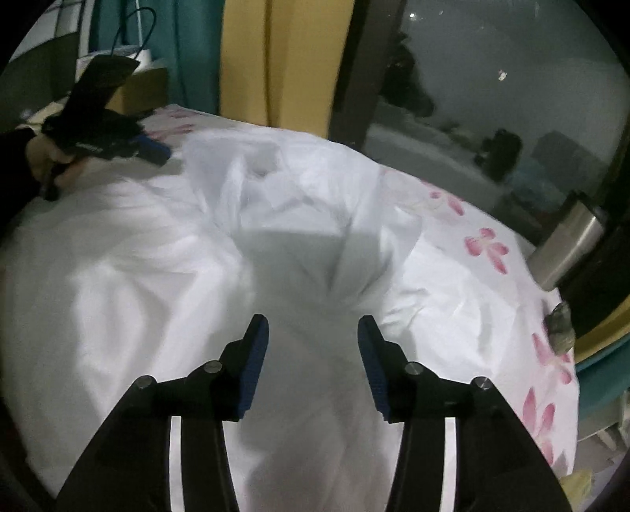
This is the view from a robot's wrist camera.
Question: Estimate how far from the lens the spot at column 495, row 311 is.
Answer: 20.7 cm

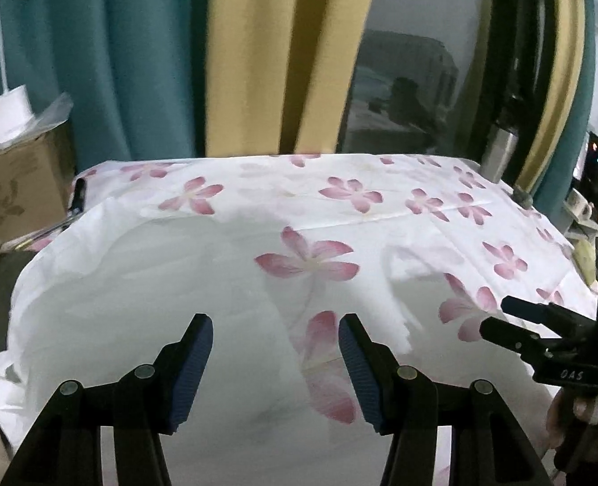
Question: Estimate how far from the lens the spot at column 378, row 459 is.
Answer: 14.7 cm

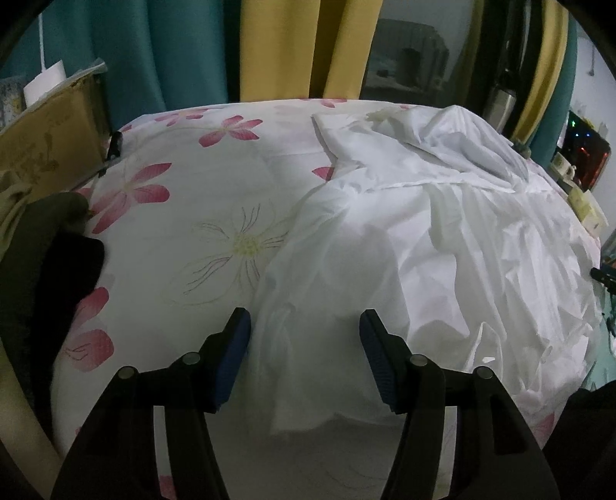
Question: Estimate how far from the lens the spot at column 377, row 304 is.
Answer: 12.8 cm

